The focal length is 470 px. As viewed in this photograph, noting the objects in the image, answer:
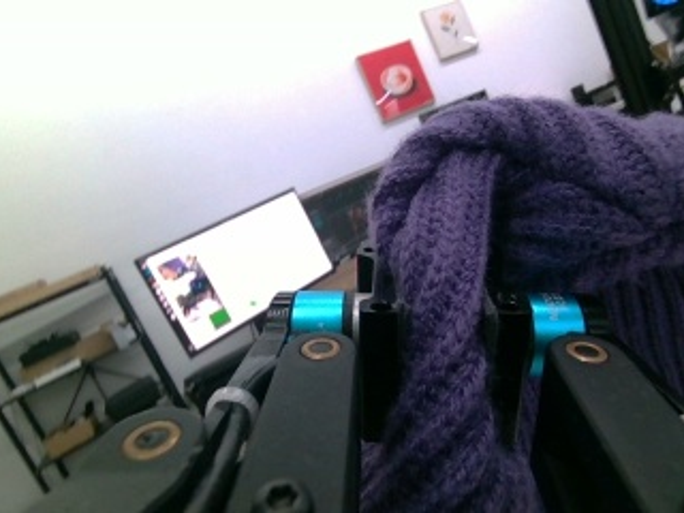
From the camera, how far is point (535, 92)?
3.646m

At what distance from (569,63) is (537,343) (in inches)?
174.52

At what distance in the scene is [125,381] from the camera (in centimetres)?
289.0

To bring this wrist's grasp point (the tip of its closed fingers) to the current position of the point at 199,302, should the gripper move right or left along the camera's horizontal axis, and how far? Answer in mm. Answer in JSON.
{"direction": "left", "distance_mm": 487}

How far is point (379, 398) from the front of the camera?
8.6 cm

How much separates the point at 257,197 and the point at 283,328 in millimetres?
3009

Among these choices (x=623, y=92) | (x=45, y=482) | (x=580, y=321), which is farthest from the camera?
(x=45, y=482)

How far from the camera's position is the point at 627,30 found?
3.918 ft

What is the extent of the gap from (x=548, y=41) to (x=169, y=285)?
143.09 inches

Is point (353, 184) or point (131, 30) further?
point (131, 30)

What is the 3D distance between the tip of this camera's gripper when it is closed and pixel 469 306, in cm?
3.2

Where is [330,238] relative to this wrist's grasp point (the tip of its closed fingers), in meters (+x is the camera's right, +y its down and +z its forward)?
(-0.063, -0.082, 1.814)

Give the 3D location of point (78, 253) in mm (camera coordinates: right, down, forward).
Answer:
(-1476, -18, 2732)

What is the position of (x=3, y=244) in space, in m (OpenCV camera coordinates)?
(-1.806, -0.063, 2.633)

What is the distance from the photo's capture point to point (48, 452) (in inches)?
101.83

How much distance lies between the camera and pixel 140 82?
2817 millimetres

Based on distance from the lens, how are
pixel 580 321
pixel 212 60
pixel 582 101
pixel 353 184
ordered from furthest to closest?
pixel 582 101 > pixel 212 60 > pixel 353 184 > pixel 580 321

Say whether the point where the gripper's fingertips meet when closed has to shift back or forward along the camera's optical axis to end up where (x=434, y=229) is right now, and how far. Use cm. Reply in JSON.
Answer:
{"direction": "back", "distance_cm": 2.7}

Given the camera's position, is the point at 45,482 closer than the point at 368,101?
Yes

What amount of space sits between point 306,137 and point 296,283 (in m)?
1.631

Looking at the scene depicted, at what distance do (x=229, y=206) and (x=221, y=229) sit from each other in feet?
4.491

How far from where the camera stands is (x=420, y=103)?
340.8 centimetres

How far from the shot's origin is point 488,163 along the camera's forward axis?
3.48 inches

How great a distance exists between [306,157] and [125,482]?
3.153m

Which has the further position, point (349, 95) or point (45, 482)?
point (349, 95)

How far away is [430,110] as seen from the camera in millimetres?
3422

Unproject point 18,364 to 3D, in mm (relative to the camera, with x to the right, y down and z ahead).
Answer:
(-1780, 597, 2709)
